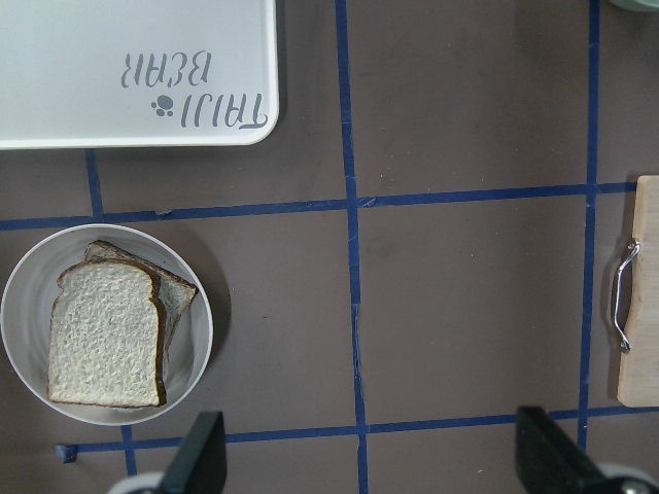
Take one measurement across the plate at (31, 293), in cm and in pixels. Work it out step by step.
Real size ≈ 19.6 cm
Opposite edges: (106, 224), (106, 424)
Size in pixels = 424 − 224 = 200 px
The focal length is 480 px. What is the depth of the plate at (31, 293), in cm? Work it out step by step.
Depth = focal length × real size ÷ size in pixels = 480 × 19.6 ÷ 200 = 47.0 cm
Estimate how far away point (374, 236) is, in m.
0.471
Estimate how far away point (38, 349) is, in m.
0.469
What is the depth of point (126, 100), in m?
0.442
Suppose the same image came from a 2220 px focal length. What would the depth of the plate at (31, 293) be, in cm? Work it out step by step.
Depth = focal length × real size ÷ size in pixels = 2220 × 19.6 ÷ 200 = 217.6 cm
